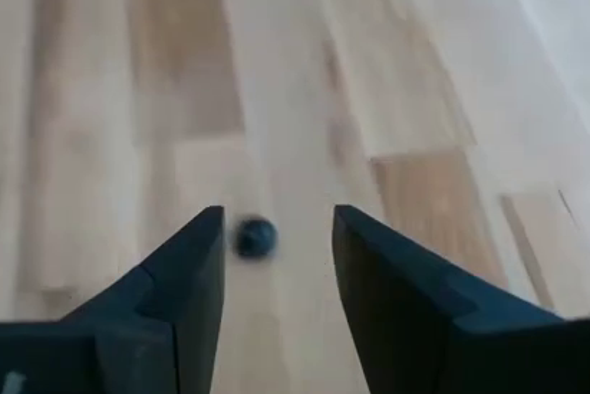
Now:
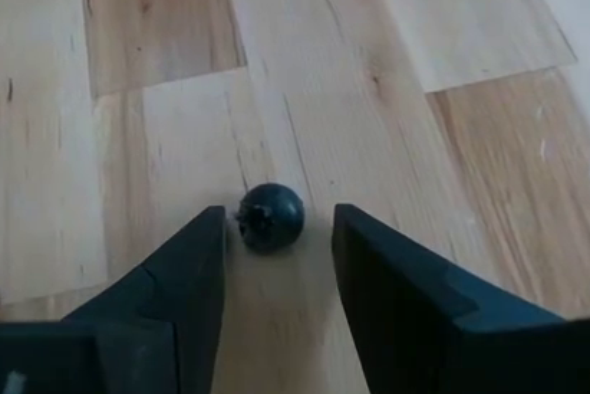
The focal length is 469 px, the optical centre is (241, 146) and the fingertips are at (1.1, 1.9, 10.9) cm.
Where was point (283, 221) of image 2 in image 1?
[264, 247]
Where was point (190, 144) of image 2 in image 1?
[202, 187]
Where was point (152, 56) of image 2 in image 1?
[179, 119]
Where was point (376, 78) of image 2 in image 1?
[336, 146]
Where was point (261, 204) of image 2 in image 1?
[250, 235]
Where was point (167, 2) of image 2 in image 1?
[192, 77]
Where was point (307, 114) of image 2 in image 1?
[286, 171]
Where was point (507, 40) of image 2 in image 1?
[428, 125]
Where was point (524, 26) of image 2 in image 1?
[441, 116]
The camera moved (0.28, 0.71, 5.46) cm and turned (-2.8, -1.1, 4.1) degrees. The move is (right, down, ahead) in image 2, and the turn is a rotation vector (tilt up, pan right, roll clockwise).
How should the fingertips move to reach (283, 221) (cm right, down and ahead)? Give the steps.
Same point in image 1: (264, 247)
Lens distortion: small
With the camera's turn undone = (264, 247) rotated by (2.8, 1.1, -4.1) degrees = (279, 221)
Disparity in x = 279 - 283 = -4 px, too small to triangulate
Depth by eye ~ 10.5 cm
Right of the camera = (x - centre x) * depth / focal length = (283 - 241) * 10.5 / 469 = 0.9 cm
Down from the camera = (y - centre y) * depth / focal length = (221 - 146) * 10.5 / 469 = 1.7 cm
From the fingertips = (right, down, depth) - fingertips = (0.9, 1.7, 10.5) - (1.1, 1.9, 10.9) = (-0.2, -0.2, -0.4) cm
Between the fingers? yes
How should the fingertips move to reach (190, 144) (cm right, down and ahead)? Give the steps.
Same point in image 1: (202, 187)
Lens distortion: small
With the camera's turn undone = (202, 187) rotated by (2.8, 1.1, -4.1) degrees = (213, 166)
Disparity in x = 213 - 190 = 23 px
Pixels from centre = 213 - 241 = -28 px
Depth = (focal length * move right - pixels from centre * move ahead) / disparity = (469 * 0.28 - (-28) * 5.46) / 23 = (131.32 - (-152.88)) / 23 = 284.2 / 23 = 12.4 cm
Right of the camera = (x - centre x) * depth / focal length = (190 - 241) * 12.4 / 469 = -1.3 cm
Down from the camera = (y - centre y) * depth / focal length = (144 - 146) * 12.4 / 469 = -0.1 cm
From the fingertips = (right, down, depth) - fingertips = (-1.3, -0.1, 12.4) - (1.1, 1.9, 10.9) = (-2.4, -2.0, 1.5) cm
Between the fingers? no
